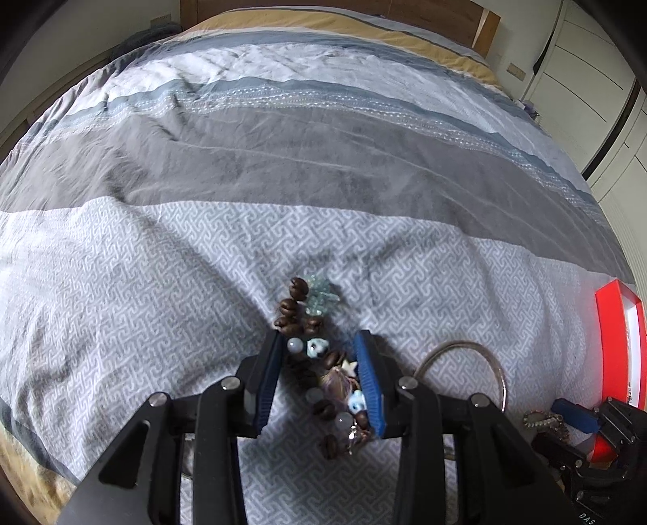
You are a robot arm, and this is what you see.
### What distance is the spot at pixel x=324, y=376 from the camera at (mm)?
98 millimeters.

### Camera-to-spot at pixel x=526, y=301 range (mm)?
131 millimeters.

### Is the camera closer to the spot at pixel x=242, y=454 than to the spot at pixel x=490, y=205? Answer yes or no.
Yes.

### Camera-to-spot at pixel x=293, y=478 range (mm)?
74 millimeters.

